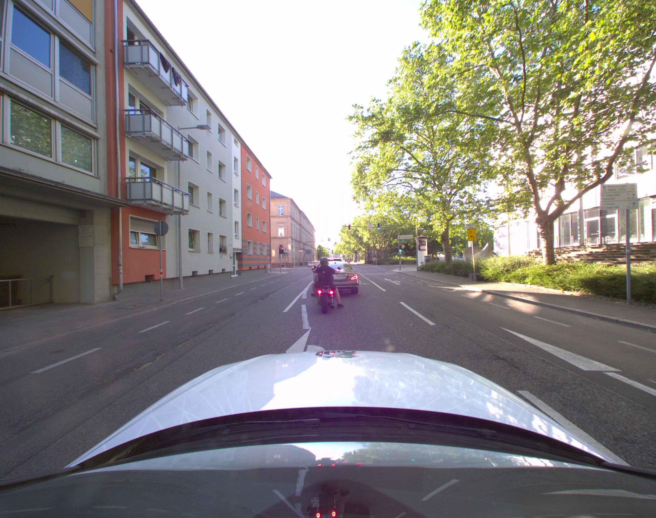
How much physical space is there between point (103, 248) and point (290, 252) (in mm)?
39450

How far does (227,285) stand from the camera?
50.1ft

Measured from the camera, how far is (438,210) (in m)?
20.0

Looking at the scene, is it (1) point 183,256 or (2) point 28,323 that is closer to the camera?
(2) point 28,323

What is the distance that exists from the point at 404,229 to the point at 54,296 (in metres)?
48.4

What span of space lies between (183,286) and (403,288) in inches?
474

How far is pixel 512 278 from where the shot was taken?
12.1 metres

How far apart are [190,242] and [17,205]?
801cm

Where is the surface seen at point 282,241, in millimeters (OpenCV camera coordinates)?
(-9937, -3234, 48718)

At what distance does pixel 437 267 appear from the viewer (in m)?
21.2

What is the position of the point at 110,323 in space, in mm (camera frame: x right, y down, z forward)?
(-6011, 1763, 6643)

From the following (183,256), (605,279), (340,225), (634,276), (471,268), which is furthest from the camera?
(340,225)

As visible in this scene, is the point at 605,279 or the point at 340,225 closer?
the point at 605,279

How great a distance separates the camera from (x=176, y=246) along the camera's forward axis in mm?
13080

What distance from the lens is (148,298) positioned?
10299 mm

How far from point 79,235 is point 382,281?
14.7 meters

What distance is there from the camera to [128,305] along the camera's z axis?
8.85 metres

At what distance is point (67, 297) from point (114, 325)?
4.77 m

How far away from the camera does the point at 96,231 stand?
892 cm

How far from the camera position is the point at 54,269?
358 inches

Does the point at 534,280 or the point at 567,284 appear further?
the point at 534,280

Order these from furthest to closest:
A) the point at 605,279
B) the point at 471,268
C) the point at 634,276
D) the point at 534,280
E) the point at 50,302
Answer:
the point at 471,268 > the point at 534,280 > the point at 50,302 > the point at 605,279 > the point at 634,276

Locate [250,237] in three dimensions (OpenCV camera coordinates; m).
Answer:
(-8.18, -2.03, 24.60)
